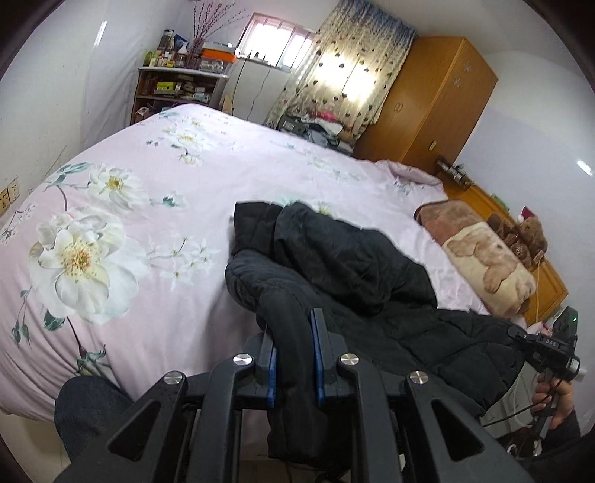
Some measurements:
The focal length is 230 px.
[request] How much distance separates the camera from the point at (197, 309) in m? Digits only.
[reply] 0.27
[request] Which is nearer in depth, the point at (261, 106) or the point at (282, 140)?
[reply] point at (282, 140)
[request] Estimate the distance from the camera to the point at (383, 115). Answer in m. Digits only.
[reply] 1.67
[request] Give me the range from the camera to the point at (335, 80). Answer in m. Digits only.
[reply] 1.59
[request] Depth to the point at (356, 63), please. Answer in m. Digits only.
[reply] 1.45
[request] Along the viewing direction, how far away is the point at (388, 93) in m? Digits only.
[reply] 1.58
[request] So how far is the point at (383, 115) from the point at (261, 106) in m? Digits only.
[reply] 1.10
